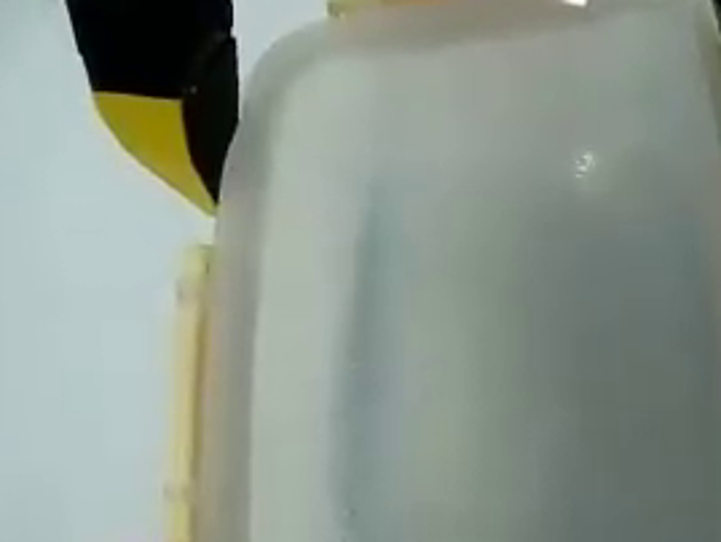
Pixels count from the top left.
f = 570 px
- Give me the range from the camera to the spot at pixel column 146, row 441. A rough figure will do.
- 0.21 metres
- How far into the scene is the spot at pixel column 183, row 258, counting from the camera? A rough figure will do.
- 0.22 metres
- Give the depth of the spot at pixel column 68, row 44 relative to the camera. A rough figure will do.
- 0.35 metres
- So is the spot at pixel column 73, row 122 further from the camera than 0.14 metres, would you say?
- yes
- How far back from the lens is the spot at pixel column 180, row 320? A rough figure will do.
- 0.21 metres
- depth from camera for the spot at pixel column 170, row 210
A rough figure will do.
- 0.24 metres
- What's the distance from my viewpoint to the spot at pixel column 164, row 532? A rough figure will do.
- 0.20 metres
